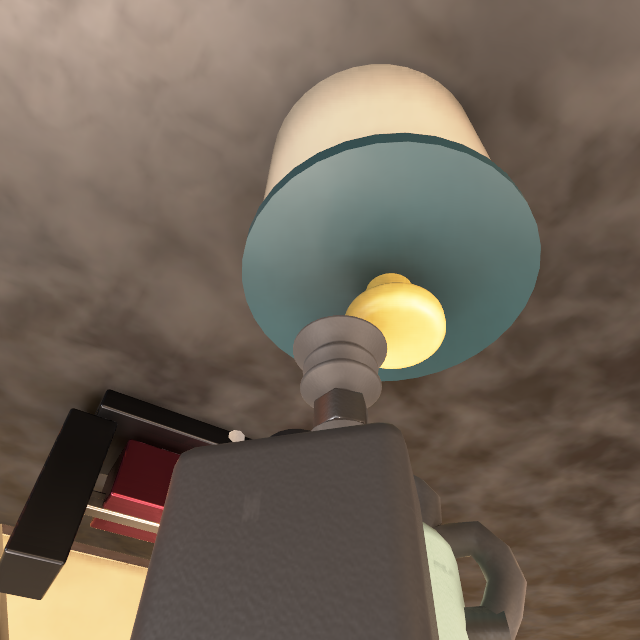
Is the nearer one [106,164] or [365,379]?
[365,379]

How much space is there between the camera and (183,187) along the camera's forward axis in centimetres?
23.4

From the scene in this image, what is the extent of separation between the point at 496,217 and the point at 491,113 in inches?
3.32

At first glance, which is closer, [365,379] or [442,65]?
[365,379]

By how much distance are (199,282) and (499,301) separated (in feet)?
0.526

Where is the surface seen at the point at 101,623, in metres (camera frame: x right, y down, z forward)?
(-0.911, 1.265, 2.128)

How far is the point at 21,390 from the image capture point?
1.090ft

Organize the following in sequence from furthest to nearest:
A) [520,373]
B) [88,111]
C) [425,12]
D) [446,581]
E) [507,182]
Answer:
[520,373] > [88,111] > [425,12] > [507,182] > [446,581]

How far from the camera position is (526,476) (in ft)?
1.287

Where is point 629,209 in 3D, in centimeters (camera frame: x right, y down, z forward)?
(14.5, -5.2, 23.8)

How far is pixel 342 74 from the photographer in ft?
0.645

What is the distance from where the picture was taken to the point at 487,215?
148mm

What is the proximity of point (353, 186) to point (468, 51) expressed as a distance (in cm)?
9.6

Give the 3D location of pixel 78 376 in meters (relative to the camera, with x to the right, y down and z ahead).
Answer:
(-0.153, 0.036, 0.322)

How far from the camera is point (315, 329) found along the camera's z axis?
0.420 feet

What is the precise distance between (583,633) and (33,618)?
2.167 metres

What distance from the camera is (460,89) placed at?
20.4 cm

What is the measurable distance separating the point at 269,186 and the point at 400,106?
50mm

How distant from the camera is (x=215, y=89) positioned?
0.673ft

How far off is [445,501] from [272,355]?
0.215 metres

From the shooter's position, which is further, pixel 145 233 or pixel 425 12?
pixel 145 233

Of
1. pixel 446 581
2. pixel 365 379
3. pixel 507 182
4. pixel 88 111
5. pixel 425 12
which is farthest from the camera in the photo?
pixel 88 111

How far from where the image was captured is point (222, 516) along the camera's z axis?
6.1 centimetres
